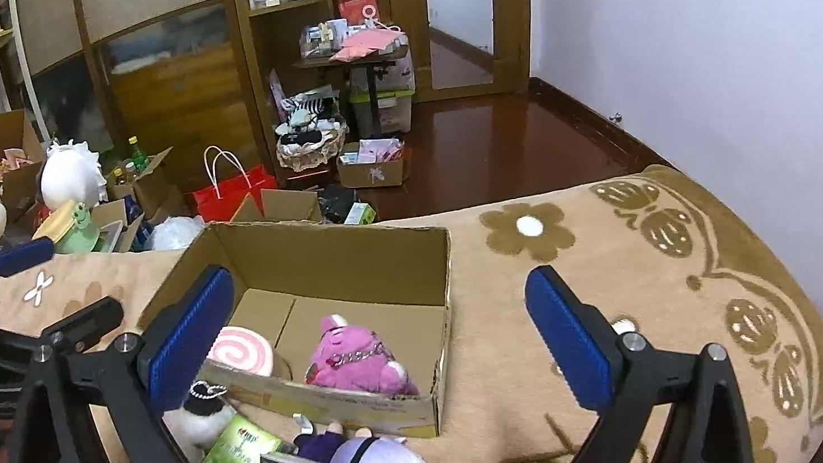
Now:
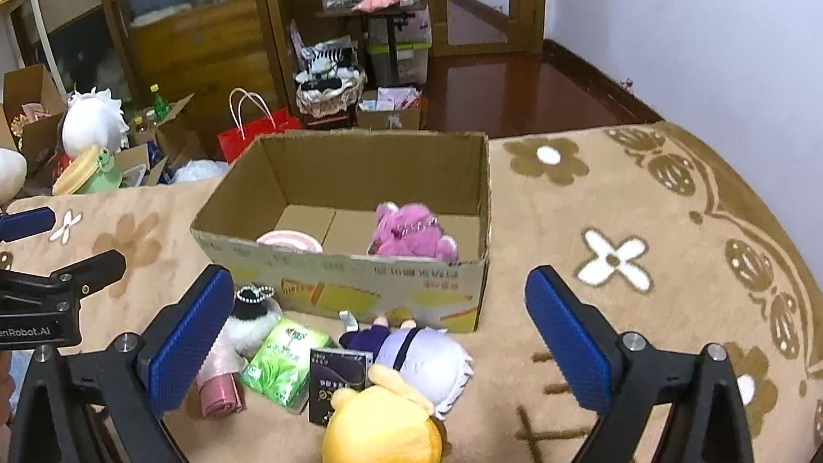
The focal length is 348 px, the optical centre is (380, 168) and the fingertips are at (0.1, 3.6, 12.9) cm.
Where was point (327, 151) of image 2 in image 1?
[279, 241]
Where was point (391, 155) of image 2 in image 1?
[345, 249]
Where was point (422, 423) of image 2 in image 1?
out of view
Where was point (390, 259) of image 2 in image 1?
[326, 390]
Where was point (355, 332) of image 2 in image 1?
[309, 435]
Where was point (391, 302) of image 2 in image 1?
[342, 415]
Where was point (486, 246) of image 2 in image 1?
[440, 371]
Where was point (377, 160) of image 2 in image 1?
[331, 253]
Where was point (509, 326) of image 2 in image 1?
[475, 431]
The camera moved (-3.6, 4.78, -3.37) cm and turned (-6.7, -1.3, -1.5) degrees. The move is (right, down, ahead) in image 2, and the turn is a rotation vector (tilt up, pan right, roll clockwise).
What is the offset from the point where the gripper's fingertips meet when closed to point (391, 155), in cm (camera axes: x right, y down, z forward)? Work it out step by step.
Match in image 1: (345, 249)
Lens distortion: small
Corrected for the turn = (345, 249) rotated by (6.7, 1.3, 1.5) degrees = (352, 206)
Disparity in y = 206 − 155 = 51 px
Pixels from centre = 206 − 168 = 38 px
Depth = (focal length × move down − pixels from centre × move ahead) ÷ disparity = (348 × 4.78 − 38 × (-3.37)) ÷ 51 = (1663.44 − (-128.06)) ÷ 51 = 1791.5 ÷ 51 = 35.1 cm
Right of the camera = (x − centre x) × depth ÷ focal length = (391 − 380) × 35.1 ÷ 348 = 1.1 cm
Down from the camera = (y − centre y) × depth ÷ focal length = (155 − 168) × 35.1 ÷ 348 = -1.3 cm
From the fingertips = (right, down, depth) − fingertips = (1.1, -1.3, 35.1) − (0.1, 3.6, 12.9) = (1.0, -4.9, 22.2) cm
Would the fingertips close on that exact spot? no
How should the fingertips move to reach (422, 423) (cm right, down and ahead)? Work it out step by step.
Match in image 1: out of view, so can't triangulate
Depth ≈ 17.0 cm
Right of the camera ≈ 2.6 cm
Down from the camera ≈ 15.6 cm
From the fingertips = (right, down, depth) − fingertips = (2.6, 15.6, 17.0) − (0.1, 3.6, 12.9) = (2.5, 12.0, 4.1) cm
Would the fingertips close on that exact spot? no
